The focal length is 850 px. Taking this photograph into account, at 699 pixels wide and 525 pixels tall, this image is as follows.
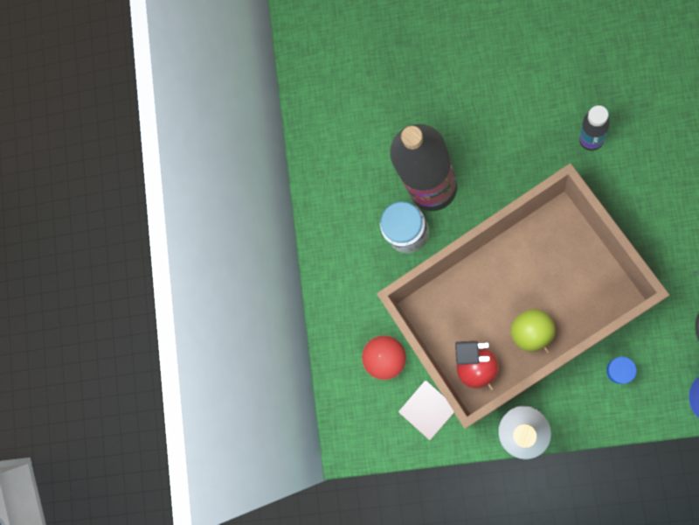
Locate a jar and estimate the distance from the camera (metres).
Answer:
(404, 227), 1.435 metres

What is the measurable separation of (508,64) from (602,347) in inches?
21.09

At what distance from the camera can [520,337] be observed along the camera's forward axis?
140.4 cm

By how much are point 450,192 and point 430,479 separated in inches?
45.21

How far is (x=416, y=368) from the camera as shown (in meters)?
1.496

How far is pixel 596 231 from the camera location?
145.6 centimetres

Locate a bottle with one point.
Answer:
(524, 432)

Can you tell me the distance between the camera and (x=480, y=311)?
1487 millimetres

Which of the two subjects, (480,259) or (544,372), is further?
(480,259)

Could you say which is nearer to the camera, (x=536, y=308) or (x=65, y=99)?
(x=536, y=308)

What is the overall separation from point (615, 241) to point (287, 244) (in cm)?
61.2

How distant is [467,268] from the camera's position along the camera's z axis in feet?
4.931

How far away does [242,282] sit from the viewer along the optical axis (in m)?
1.319

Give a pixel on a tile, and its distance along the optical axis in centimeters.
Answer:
(427, 410), 147.7 centimeters

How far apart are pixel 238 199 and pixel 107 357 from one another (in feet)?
4.657

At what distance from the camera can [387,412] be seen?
4.902 feet

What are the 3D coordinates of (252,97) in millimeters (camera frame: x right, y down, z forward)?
(-178, -301, 1552)

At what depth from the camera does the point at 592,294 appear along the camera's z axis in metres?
1.454

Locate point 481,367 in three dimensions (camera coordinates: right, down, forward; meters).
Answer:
(0.219, 0.172, 1.402)

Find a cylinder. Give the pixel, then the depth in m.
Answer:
(620, 370), 1.381 m

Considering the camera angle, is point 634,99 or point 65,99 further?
point 65,99
